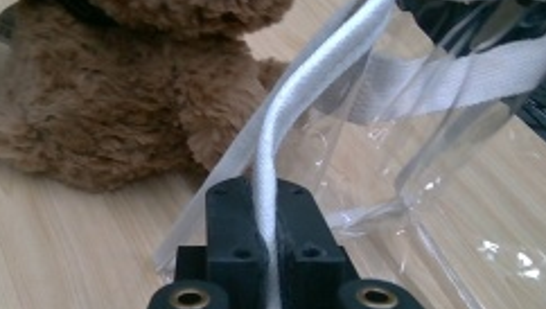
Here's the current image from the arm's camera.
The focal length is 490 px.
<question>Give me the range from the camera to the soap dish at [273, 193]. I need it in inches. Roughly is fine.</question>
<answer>I can't spot any soap dish.</answer>
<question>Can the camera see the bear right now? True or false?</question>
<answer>True.</answer>
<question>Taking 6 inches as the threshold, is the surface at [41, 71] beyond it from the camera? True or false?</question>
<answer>True.</answer>
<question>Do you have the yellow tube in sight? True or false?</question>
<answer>False.</answer>
